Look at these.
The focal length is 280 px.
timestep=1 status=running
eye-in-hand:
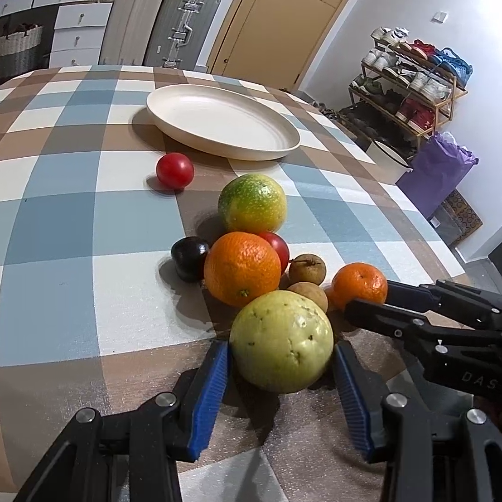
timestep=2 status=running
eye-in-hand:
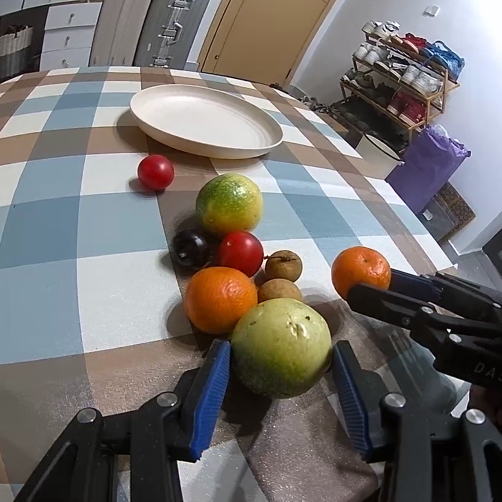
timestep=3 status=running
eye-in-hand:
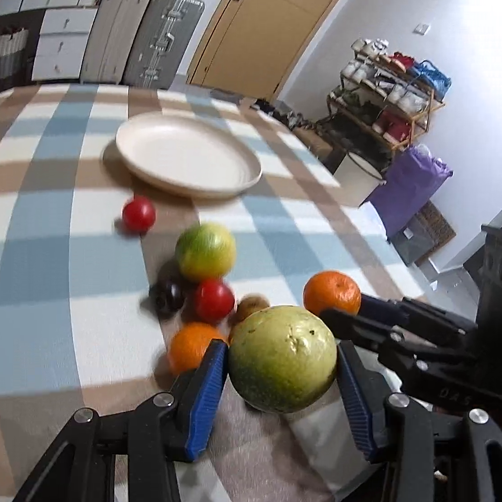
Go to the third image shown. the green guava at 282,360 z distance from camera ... 99 mm
